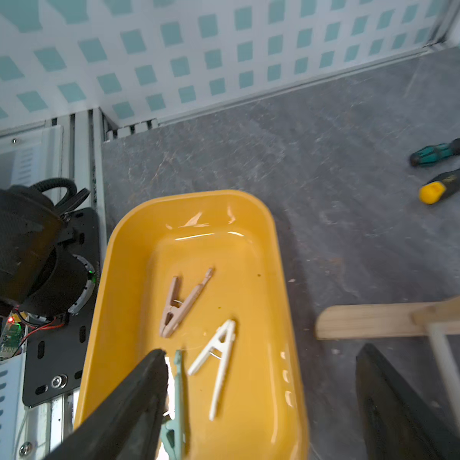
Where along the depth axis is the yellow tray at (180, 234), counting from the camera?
Around 12.4 in.
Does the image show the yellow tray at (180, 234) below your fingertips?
No.
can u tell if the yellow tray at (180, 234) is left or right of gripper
Left.
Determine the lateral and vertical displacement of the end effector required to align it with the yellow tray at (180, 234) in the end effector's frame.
3.8 in to the left and 2.5 in down.
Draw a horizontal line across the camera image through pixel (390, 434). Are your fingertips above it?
Yes.
